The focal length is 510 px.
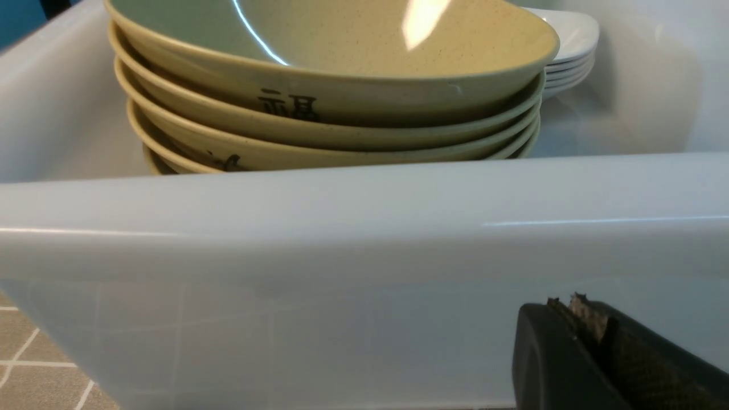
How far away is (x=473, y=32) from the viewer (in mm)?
333

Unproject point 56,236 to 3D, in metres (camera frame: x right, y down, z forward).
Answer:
(-0.081, 0.006, 0.135)

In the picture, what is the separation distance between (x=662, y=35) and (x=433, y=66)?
0.184 metres

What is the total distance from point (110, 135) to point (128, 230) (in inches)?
5.80

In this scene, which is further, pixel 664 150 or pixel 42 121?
pixel 664 150

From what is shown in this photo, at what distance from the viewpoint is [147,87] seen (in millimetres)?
224

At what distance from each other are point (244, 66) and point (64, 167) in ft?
0.366

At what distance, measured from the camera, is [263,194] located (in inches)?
5.60

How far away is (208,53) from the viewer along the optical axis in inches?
7.29

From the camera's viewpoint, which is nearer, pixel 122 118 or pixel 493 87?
pixel 493 87

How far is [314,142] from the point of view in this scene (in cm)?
19.7

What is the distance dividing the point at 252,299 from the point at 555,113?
1.279ft

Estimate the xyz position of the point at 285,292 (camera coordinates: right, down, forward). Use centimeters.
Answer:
(-2.4, 2.4, 15.0)

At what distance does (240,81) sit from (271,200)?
69 mm

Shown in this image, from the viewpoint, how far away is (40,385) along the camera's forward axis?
261 millimetres

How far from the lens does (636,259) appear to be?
133 millimetres

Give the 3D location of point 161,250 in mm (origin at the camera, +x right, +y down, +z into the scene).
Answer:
(-54, 10, 135)

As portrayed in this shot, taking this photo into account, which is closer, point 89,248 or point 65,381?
point 89,248

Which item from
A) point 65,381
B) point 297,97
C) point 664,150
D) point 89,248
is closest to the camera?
point 89,248

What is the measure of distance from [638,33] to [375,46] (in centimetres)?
22.3

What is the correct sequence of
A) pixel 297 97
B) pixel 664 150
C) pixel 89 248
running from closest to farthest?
pixel 89 248 → pixel 297 97 → pixel 664 150

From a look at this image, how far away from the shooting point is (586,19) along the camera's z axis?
47.1 cm

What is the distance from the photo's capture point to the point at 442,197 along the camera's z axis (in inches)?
5.37
